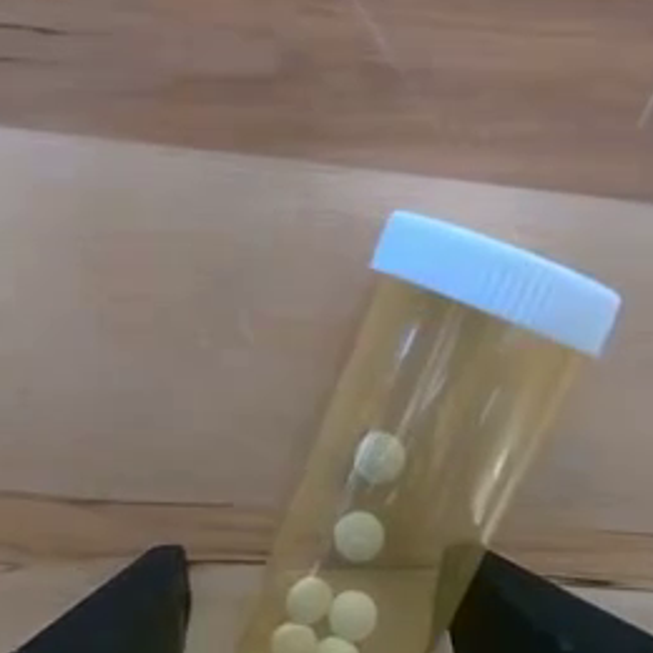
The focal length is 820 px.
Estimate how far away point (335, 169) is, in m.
0.098
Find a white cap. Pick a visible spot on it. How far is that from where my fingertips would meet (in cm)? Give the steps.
Where the fingertips would meet: at (329, 580), depth ≈ 10.9 cm
White cap: at (498, 280), depth ≈ 9.6 cm
Forward = object depth - fingertip depth = 9.6 - 10.9 = -1.3 cm
Right of the fingertips ≈ 1.9 cm
Down from the fingertips ≈ -3.8 cm
Total distance = √(forward² + right² + down²) = √((-1.3)² + 1.9² + (-3.8)²) = 4.4 cm
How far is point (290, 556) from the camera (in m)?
0.107
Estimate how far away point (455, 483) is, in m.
0.103
